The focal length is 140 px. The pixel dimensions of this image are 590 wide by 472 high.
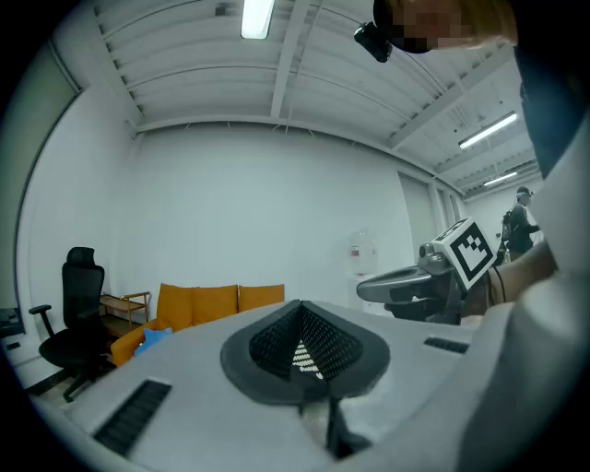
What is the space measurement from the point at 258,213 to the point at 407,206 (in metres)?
2.258

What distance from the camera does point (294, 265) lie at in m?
1.307

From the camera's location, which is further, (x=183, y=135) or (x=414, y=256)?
(x=414, y=256)

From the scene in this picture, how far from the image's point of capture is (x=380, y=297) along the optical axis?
0.501 feet

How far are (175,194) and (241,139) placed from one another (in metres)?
0.956

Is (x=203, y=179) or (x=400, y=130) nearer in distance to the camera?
(x=203, y=179)

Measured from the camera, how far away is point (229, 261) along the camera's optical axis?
117.1 centimetres

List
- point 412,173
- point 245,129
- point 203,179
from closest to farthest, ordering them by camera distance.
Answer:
1. point 203,179
2. point 245,129
3. point 412,173

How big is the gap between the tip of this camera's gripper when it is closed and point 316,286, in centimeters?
131.2

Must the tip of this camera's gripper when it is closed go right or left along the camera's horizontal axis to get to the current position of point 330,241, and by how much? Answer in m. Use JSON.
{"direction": "right", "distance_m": 0.349}

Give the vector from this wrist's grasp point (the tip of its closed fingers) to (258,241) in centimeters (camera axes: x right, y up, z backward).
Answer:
(-35.9, -2.0, -115.5)

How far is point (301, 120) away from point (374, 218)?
1550 millimetres

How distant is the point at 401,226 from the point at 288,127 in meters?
2.101

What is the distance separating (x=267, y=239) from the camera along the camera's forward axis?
129.1 cm

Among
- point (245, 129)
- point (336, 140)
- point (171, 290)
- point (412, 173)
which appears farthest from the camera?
point (412, 173)

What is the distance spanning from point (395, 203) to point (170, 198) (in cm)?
286.8

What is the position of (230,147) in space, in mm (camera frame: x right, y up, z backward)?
(-742, 977, -1350)

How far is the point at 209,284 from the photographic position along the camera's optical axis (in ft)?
3.574

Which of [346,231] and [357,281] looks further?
[346,231]

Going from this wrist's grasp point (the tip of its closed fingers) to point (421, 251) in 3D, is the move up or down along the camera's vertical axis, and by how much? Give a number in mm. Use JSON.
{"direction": "up", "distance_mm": 25}

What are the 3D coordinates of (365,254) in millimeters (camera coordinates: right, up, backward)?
(670, -203, -1268)

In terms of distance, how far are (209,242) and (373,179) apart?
7.143 feet

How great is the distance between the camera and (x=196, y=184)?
1201mm

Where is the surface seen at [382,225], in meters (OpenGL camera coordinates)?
(1.123, 0.114, -1.666)

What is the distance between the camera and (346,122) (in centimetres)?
154.8

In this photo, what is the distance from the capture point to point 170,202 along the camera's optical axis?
1.104 metres

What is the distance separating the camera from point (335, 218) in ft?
4.928
